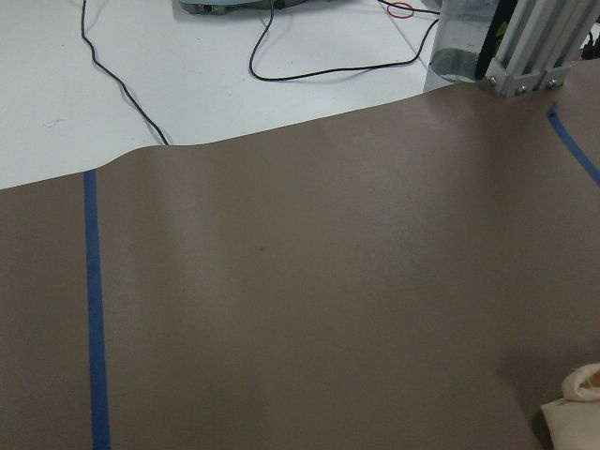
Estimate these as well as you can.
| real distance pixel (288, 310) to pixel (301, 23) | 20.0 inches |
| measured depth of pixel (551, 203) | 13.4 inches |
| pixel (439, 237)/pixel (35, 120) closer to camera | pixel (439, 237) |
| nearer to lens (pixel (319, 389) / pixel (301, 23)) | pixel (319, 389) |
| camera depth of pixel (533, 149) | 14.5 inches |
| pixel (288, 310) z distance from camera | 11.6 inches |
